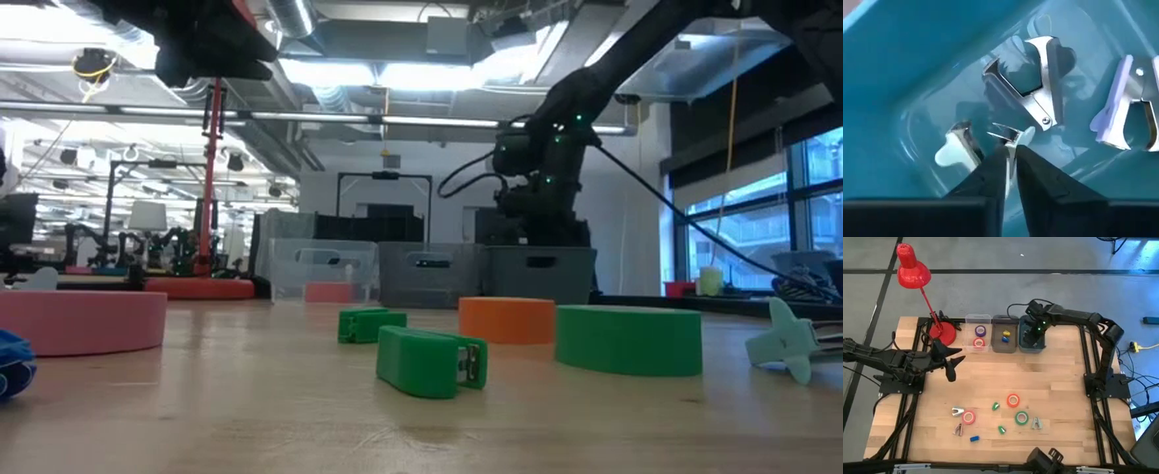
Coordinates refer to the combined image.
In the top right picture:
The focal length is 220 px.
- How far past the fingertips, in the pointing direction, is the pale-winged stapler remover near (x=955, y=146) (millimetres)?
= 21
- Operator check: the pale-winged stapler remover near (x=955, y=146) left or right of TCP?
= left
